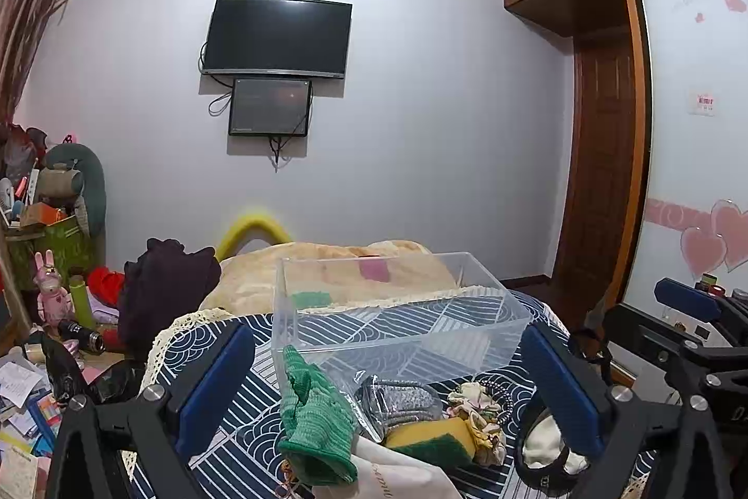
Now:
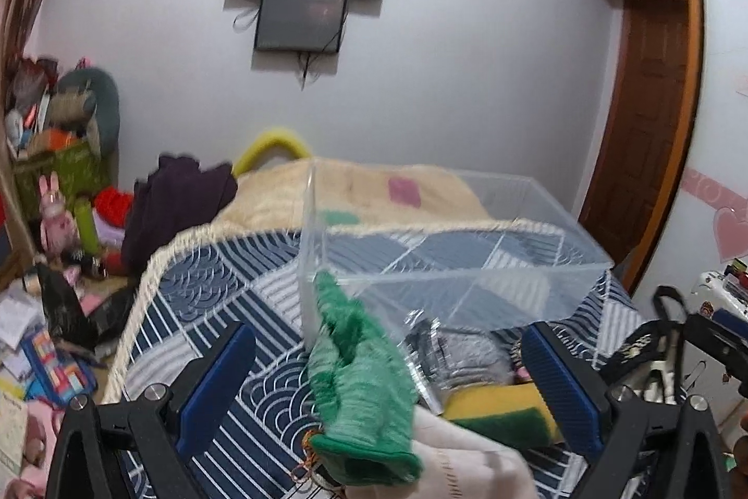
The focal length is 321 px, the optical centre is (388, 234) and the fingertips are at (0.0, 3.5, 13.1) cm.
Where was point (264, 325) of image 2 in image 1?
[250, 388]
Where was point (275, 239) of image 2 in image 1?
[256, 320]
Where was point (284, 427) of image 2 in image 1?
[270, 460]
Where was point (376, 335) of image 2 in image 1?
[321, 385]
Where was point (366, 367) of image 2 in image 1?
[314, 404]
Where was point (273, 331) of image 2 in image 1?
[258, 393]
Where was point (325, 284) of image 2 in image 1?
[289, 354]
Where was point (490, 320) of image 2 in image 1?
[432, 374]
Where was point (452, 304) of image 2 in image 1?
[400, 364]
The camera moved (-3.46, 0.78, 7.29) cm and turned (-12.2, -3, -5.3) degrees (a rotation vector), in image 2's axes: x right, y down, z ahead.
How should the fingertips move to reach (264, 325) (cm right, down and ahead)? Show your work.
Match in image 1: (250, 388)
Lens distortion: too large to triangulate
Depth by eye ≈ 22.9 cm
Right of the camera ≈ -9.7 cm
Down from the camera ≈ 7.1 cm
From the fingertips = (right, down, depth) - fingertips = (-9.7, 7.1, 22.9) - (0.0, 3.5, 13.1) = (-9.7, 3.6, 9.8) cm
Between the fingers? no
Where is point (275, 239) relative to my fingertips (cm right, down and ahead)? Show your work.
Match in image 1: (256, 320)
Lens distortion: small
With the camera's turn undone = (256, 320) rotated by (12.2, 3, 5.3) degrees = (275, 238)
Shift in y = 238 - 239 = -1 px, too small to triangulate
Depth by eye ≈ 31.7 cm
Right of the camera ≈ -11.7 cm
Down from the camera ≈ 0.5 cm
From the fingertips = (right, down, depth) - fingertips = (-11.7, 0.5, 31.7) - (0.0, 3.5, 13.1) = (-11.7, -3.0, 18.6) cm
Between the fingers? no
